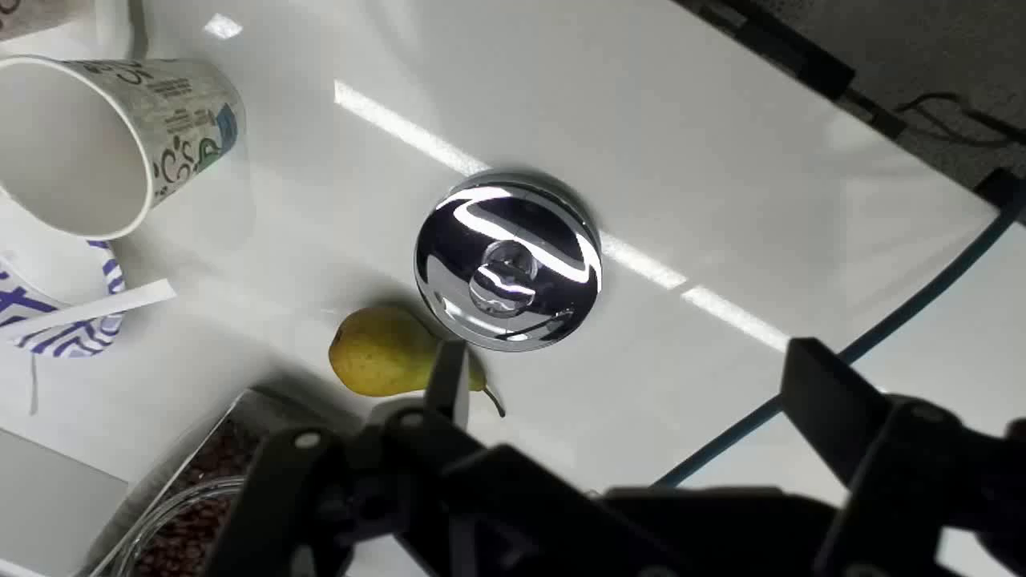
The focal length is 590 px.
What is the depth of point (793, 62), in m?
0.434
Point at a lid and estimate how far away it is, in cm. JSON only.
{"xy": [507, 241], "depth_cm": 38.4}
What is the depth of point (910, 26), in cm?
106.8
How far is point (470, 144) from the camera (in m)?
0.373
